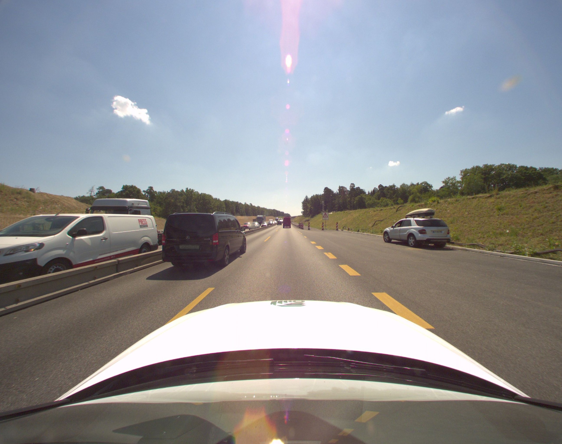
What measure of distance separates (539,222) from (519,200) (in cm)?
357

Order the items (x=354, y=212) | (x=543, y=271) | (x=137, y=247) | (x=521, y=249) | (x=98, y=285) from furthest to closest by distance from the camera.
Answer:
(x=354, y=212) > (x=521, y=249) > (x=137, y=247) > (x=543, y=271) > (x=98, y=285)

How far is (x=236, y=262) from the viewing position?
26.6ft

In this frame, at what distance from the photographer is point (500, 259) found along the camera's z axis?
824 cm

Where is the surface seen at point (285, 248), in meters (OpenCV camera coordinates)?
(0.05, 1.58, 12.12)

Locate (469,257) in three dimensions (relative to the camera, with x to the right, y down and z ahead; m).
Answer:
(7.66, 1.50, 8.72)

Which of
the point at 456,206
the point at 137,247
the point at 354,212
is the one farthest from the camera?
the point at 354,212

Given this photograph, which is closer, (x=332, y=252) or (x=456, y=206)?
(x=332, y=252)

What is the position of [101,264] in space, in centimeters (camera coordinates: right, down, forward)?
(-475, 112, 544)

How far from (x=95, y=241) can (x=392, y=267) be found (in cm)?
931

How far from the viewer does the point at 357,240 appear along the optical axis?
1641 centimetres

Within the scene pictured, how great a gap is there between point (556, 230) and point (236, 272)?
45.9 ft

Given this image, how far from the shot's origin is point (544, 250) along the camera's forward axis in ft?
27.0

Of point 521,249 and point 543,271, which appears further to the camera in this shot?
point 521,249

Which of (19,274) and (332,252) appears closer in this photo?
(19,274)

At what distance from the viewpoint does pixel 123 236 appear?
7.41m

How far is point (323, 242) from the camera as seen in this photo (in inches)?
608

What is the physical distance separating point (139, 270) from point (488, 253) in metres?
14.6

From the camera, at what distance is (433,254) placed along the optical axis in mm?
9572

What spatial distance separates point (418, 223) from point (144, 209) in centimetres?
1656

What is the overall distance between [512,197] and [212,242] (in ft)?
62.2

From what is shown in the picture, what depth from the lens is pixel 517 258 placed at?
28.2 ft

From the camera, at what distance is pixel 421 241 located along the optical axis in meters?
11.9
